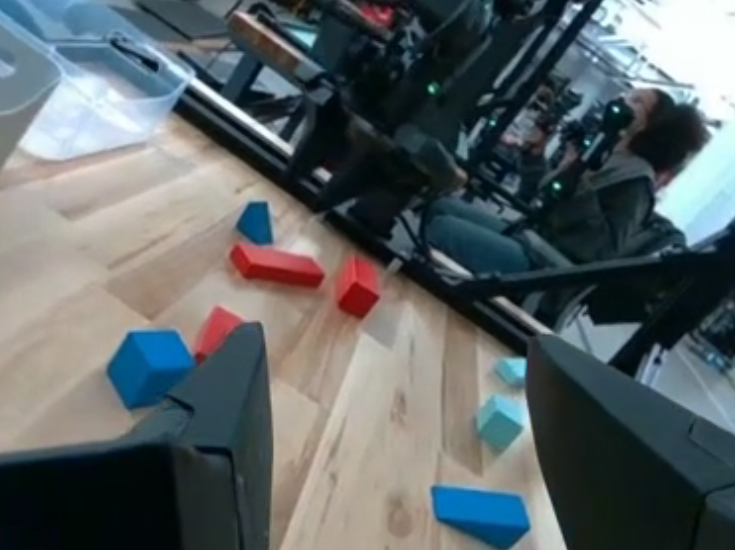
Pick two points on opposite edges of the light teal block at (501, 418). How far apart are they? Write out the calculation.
Actual size ≈ 4.3 cm
Edge pixels: (482, 438), (517, 403)
Apparent size = √((517 − 482)² + (438 − 403)²) = 49 px
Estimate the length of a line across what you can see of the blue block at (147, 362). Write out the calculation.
Actual size ≈ 4.1 cm
Edge pixels: (118, 389), (179, 335)
Apparent size = √((179 − 118)² + (389 − 335)²) = 81 px
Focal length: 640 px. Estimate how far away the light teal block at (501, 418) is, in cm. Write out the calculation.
Depth = focal length × actual size / apparent size = 640 × 4.3 / 49 = 56.2 cm
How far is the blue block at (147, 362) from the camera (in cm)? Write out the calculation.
Depth = focal length × actual size / apparent size = 640 × 4.1 / 81 = 32.4 cm
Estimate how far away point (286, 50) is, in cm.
167.2
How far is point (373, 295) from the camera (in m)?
0.597
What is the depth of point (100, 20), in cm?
66.7
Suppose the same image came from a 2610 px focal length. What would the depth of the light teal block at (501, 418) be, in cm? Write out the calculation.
Depth = focal length × actual size / apparent size = 2610 × 4.3 / 49 = 229.0 cm
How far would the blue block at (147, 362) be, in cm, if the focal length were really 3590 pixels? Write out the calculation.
Depth = focal length × actual size / apparent size = 3590 × 4.1 / 81 = 181.7 cm
